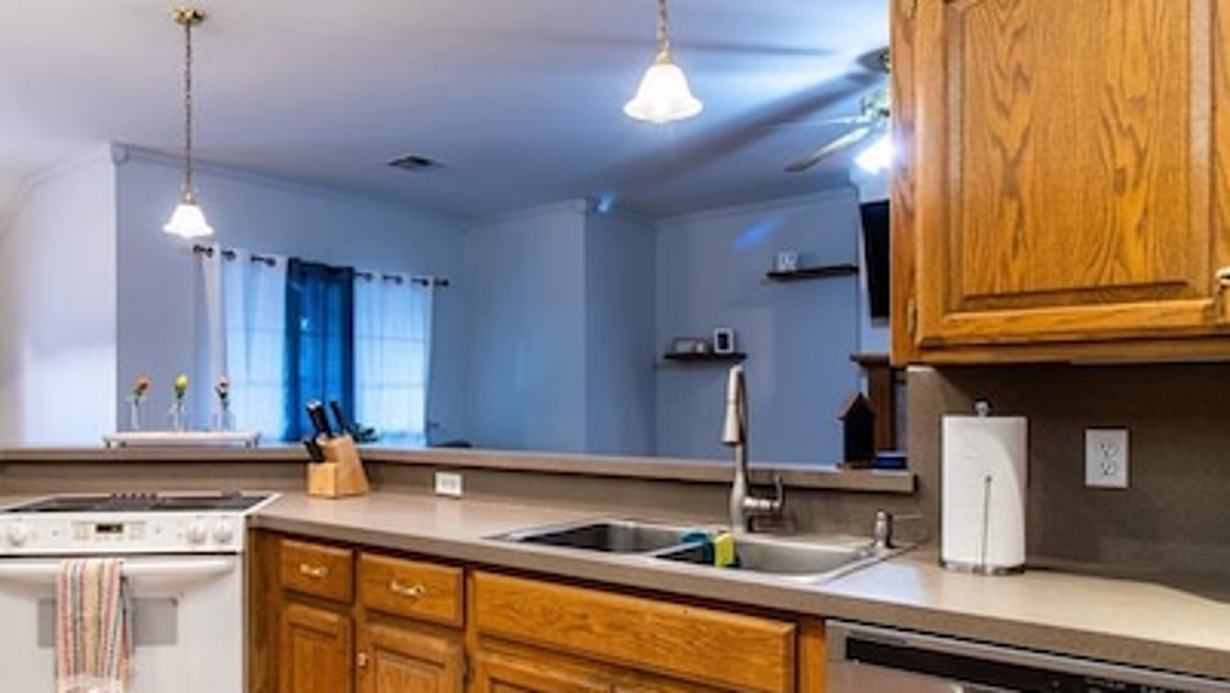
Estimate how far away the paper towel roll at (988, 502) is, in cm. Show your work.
Edge pixels: (984, 413), (984, 572)
True span ≈ 29.8 cm
Span in pixels = 572 - 413 = 159 px
Focal length ≈ 910 px
Depth = focal length · true span / span in pixels = 910 · 29.8 / 159 = 170.6 cm
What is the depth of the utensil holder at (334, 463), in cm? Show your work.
Edge pixels: (337, 436), (337, 499)
True span ≈ 22.1 cm
Span in pixels = 499 - 436 = 63 px
Depth = focal length · true span / span in pixels = 910 · 22.1 / 63 = 319.2 cm
